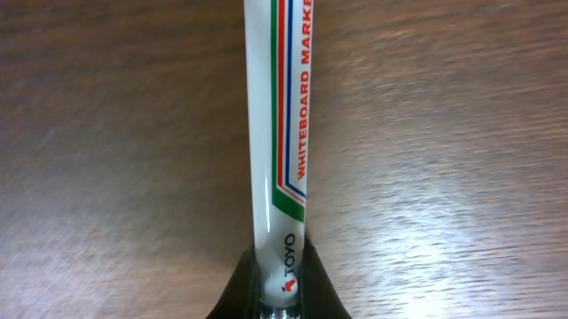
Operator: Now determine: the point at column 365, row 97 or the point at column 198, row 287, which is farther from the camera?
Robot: point at column 198, row 287
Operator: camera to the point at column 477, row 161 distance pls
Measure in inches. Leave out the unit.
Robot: 3.5
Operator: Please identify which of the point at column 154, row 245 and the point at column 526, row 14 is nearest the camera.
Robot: point at column 526, row 14
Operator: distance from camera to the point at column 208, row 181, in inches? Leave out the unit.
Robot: 3.6
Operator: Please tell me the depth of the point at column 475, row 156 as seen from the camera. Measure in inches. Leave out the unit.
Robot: 3.4
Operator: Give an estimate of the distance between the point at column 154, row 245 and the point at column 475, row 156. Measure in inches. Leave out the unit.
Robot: 4.2
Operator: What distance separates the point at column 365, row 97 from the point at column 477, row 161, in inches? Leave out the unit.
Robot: 1.6
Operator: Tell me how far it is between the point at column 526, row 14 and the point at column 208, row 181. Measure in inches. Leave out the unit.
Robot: 3.9
